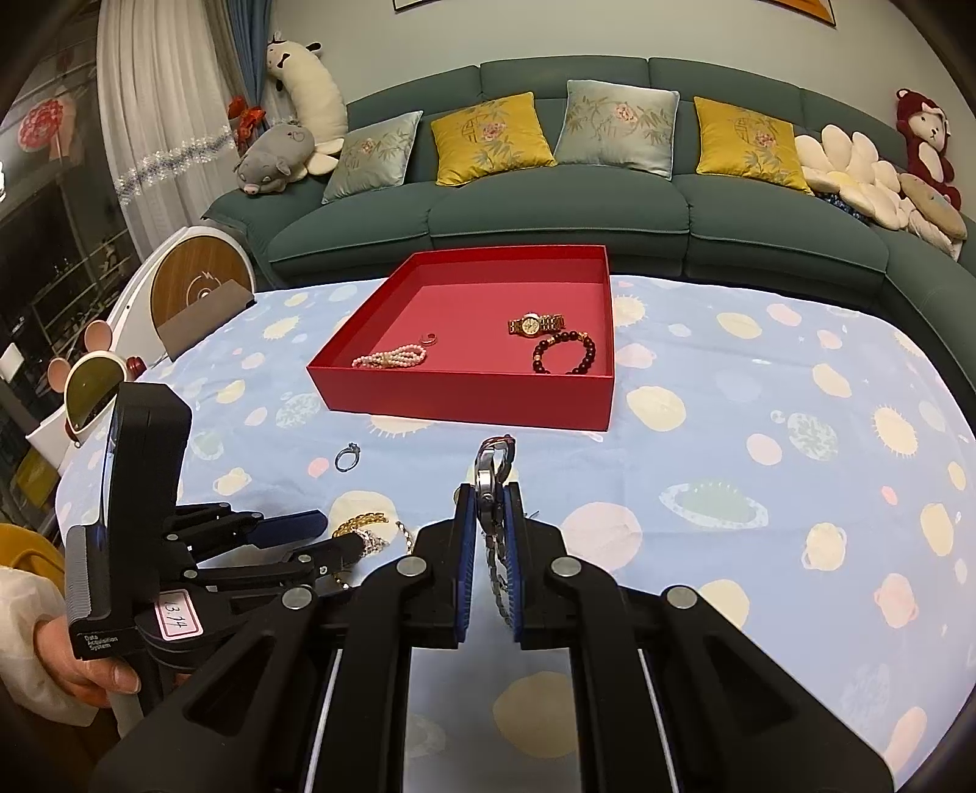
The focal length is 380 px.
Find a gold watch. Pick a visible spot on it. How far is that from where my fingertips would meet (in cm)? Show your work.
Where the fingertips would meet: pixel (491, 499), depth ~ 12.9 cm
Gold watch: pixel (530, 326), depth ~ 35.3 cm
Forward = object depth - fingertip depth = 35.3 - 12.9 = 22.4 cm
Right of the fingertips ~ 3.9 cm
Down from the fingertips ~ -10.3 cm
Total distance = sqrt(forward**2 + right**2 + down**2) = sqrt(22.4**2 + 3.9**2 + (-10.3)**2) = 25.0 cm
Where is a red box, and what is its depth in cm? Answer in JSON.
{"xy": [462, 296], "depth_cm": 43.9}
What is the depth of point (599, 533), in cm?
19.8
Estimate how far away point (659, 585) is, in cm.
16.6
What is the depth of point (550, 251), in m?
0.408
